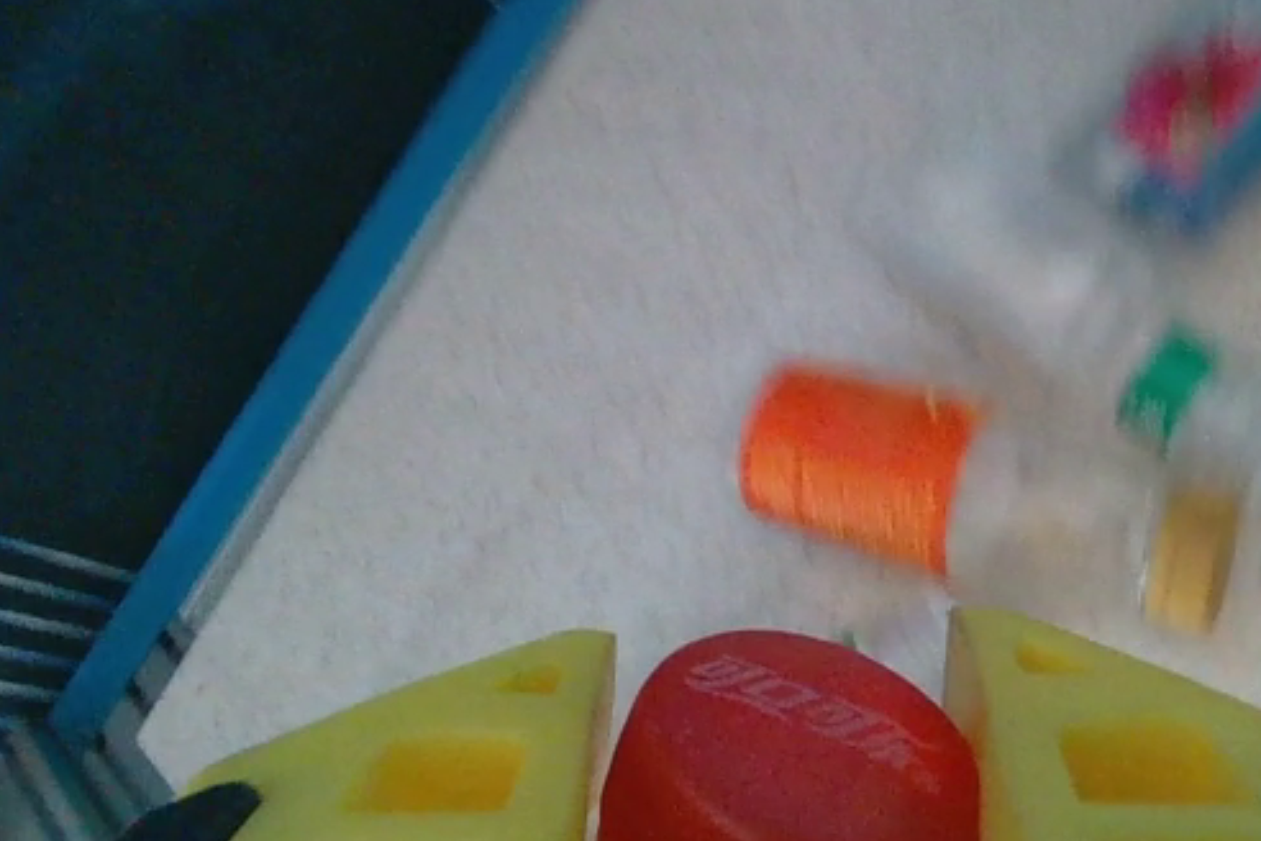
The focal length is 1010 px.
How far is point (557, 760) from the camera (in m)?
0.067
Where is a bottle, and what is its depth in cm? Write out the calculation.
Location: (859, 460)
Edge pixels: (744, 432), (1230, 579)
Apparent size = sqrt((1230 - 744)**2 + (579 - 432)**2) = 508 px
True size ~ 15.0 cm
Depth = focal length * true size / apparent size = 1010 * 15.0 / 508 = 29.8 cm
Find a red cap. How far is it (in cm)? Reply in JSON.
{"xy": [788, 773], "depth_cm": 7.5}
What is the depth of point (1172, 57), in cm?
33.0
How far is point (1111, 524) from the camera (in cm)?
32.4
